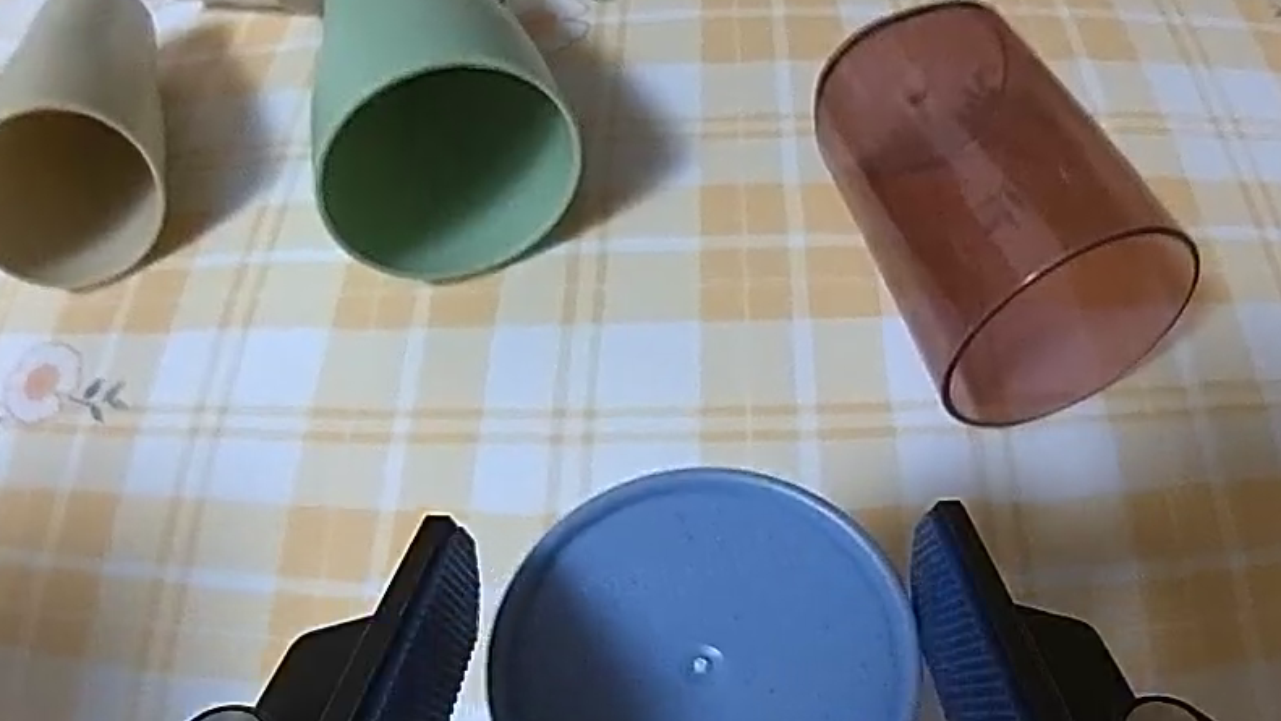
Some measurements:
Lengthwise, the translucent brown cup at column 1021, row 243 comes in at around 11 centimeters.
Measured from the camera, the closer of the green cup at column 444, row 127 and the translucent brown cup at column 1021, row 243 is the translucent brown cup.
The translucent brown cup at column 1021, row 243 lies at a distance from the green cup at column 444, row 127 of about 19 centimeters.
